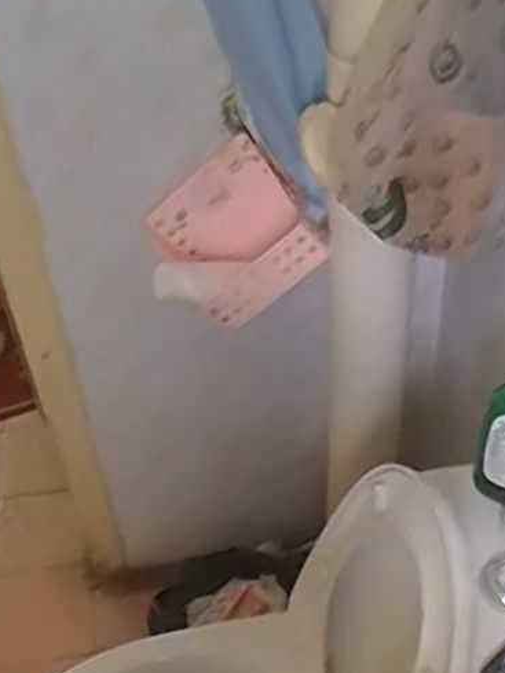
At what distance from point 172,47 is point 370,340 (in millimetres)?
526

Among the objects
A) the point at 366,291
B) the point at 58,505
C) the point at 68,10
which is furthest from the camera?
the point at 58,505

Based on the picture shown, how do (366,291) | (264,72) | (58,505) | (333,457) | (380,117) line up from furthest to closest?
(58,505)
(333,457)
(366,291)
(264,72)
(380,117)

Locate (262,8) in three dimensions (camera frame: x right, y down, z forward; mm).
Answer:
(13, -409, 1122)

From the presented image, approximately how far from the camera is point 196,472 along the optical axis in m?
1.47

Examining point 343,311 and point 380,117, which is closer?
point 380,117

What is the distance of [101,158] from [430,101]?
1.712 ft

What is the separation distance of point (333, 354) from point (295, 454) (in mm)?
197

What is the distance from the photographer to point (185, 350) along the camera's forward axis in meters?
1.36

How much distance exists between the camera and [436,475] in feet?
3.33

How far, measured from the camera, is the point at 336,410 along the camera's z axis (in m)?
1.41

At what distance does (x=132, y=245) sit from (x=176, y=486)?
45.5 cm

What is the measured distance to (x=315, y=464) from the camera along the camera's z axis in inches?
57.16

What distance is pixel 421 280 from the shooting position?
1266 mm

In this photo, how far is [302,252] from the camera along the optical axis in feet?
3.58

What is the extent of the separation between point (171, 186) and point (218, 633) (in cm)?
59.2

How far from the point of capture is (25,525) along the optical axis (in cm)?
179.6

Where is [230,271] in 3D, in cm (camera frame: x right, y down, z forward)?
(-2.6, -7.9, 108.9)

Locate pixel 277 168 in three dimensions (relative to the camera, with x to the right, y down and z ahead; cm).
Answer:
(3.3, -21.5, 113.9)

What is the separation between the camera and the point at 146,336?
1.34 meters

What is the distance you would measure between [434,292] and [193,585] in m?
0.60

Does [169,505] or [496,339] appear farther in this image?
[169,505]

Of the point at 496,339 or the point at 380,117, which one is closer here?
the point at 380,117
